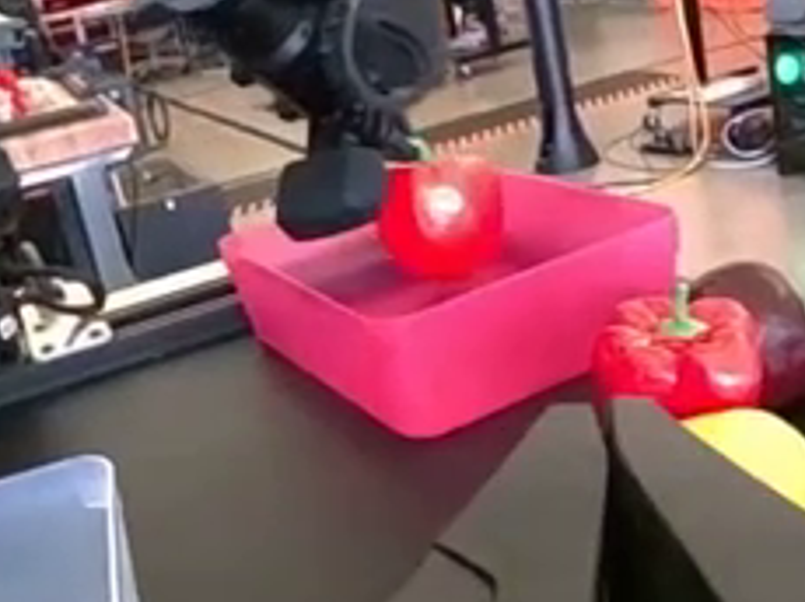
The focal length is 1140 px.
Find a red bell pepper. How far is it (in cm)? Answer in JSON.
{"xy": [677, 344], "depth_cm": 44.3}
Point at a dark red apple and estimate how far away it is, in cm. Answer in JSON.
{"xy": [747, 278], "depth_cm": 51.2}
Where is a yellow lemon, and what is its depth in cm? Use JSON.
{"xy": [789, 453], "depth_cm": 39.8}
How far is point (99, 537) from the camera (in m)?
0.452
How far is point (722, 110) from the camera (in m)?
4.343
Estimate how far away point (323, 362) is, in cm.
63.0
